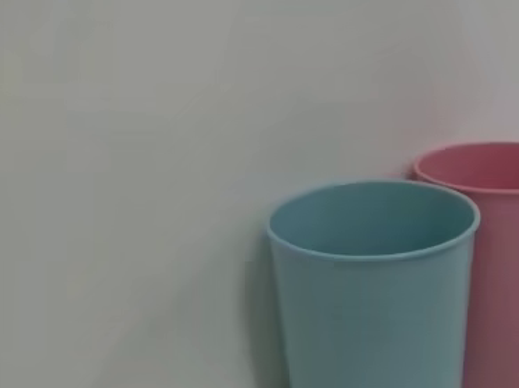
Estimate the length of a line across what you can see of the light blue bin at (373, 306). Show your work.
Real size ~ 14.6 cm
Edge pixels: (283, 325), (463, 344)
Size in the image = sqrt((463 - 283)**2 + (344 - 325)**2) = 181 px
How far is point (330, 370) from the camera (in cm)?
41.6
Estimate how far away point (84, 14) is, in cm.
34.8
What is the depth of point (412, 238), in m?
0.500
